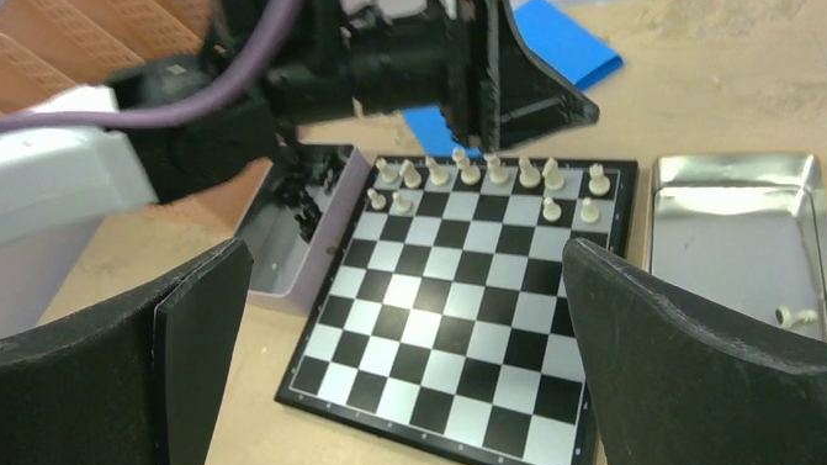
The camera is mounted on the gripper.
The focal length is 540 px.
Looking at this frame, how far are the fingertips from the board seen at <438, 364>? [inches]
12.7
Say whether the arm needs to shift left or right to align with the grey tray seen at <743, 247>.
right
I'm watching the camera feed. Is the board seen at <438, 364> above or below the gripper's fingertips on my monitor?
below
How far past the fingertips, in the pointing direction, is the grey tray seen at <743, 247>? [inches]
5.7
